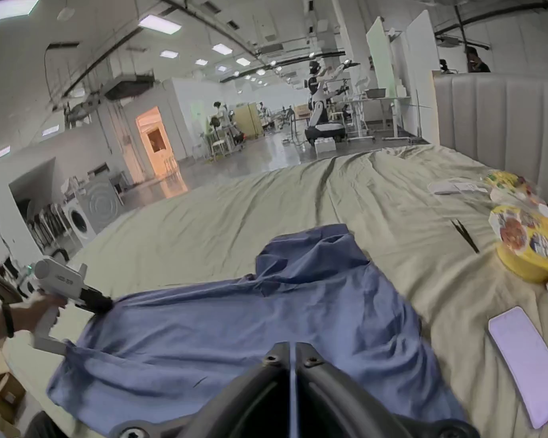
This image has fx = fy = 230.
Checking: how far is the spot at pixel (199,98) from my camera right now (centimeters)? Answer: About 685.7 cm from the camera.
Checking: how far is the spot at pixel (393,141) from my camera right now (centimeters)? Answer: About 322.1 cm from the camera.
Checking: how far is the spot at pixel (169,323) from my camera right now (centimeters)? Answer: About 34.3 cm from the camera.
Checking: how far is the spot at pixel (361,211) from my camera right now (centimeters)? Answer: About 50.6 cm from the camera.
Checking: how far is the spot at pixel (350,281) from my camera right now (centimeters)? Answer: About 32.1 cm from the camera.
